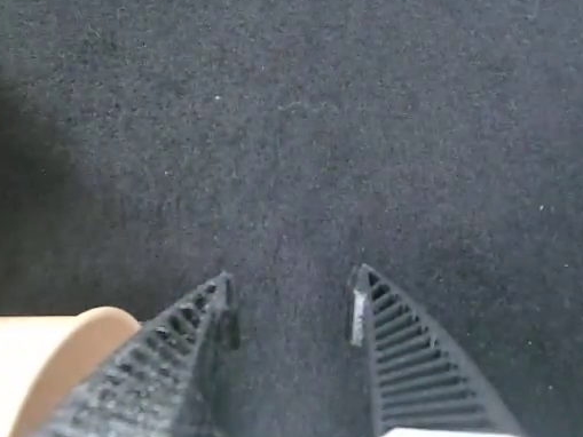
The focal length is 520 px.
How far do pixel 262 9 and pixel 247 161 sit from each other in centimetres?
6.4

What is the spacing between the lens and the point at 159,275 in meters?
0.177

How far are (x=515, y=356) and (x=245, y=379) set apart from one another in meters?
0.086

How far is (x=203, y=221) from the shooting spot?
0.181 metres

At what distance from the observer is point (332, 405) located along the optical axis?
164mm

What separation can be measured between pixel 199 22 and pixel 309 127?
0.207 feet

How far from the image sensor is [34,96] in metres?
0.199

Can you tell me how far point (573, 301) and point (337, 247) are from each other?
0.076 metres

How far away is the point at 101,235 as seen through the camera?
0.183 m

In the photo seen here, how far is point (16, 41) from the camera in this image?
0.205 metres

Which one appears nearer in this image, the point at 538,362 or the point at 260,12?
the point at 538,362

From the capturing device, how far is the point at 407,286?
0.563 ft

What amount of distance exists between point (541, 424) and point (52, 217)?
17.6cm

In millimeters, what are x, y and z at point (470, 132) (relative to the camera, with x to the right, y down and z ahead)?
(63, -31, 186)

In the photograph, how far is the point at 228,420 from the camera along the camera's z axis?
16.5cm

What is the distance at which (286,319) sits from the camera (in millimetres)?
171

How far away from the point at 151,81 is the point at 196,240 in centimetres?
6.6

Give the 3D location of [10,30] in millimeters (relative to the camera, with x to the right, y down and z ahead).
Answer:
(-112, -75, 207)

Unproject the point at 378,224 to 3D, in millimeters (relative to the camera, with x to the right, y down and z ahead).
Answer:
(30, 2, 178)
